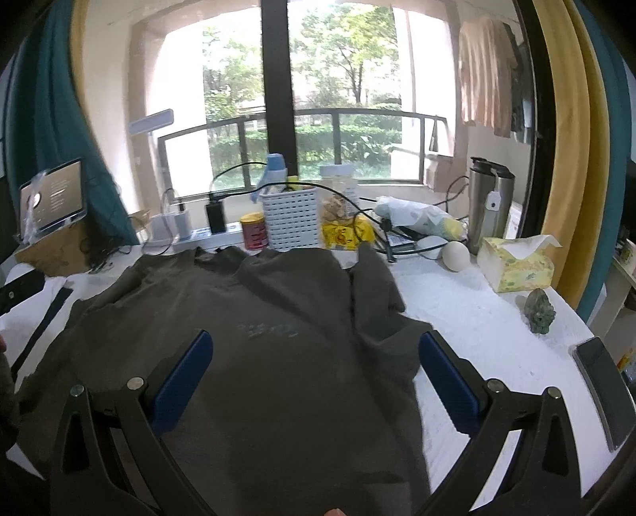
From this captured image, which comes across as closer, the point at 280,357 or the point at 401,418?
the point at 401,418

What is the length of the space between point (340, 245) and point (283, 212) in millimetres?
115

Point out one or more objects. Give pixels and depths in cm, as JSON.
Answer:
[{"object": "red can", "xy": [253, 230], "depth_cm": 44.8}, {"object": "tissue box", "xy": [515, 265], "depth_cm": 25.5}, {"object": "white ball", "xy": [455, 256], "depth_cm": 32.8}, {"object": "yellow packet", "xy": [348, 234], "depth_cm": 41.4}, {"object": "white slotted basket", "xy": [292, 220], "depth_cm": 41.1}]

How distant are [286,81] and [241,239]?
35.3 cm

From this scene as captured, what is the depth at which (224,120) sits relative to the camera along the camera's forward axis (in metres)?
1.609

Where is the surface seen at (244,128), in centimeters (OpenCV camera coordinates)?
(-56.5, -106.3, 166.2)

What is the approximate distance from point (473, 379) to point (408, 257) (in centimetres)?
34.0

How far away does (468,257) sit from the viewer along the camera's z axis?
32.0cm

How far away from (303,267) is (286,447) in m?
0.255

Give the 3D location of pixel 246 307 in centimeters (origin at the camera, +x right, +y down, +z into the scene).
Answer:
(-9.2, 5.9, 30.8)

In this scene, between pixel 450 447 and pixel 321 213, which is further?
pixel 321 213

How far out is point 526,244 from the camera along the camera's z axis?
0.255m

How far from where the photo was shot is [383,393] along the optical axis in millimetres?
181

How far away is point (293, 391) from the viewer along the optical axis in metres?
0.196

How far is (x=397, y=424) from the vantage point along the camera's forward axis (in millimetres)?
154

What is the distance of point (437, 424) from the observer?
0.152m

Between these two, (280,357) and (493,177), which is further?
(493,177)

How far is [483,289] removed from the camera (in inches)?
11.47
